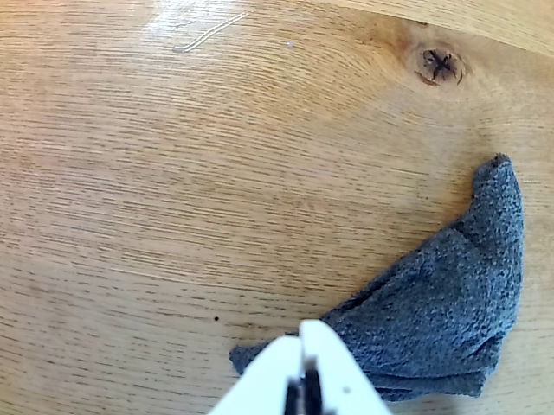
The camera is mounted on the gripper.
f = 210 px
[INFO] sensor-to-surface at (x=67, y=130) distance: 9 centimetres
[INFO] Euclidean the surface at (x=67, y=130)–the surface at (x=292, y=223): 11 centimetres
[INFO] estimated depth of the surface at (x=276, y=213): 9 centimetres
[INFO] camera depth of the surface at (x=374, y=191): 9 centimetres
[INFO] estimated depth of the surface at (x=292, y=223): 9 centimetres
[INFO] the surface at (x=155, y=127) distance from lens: 9 centimetres
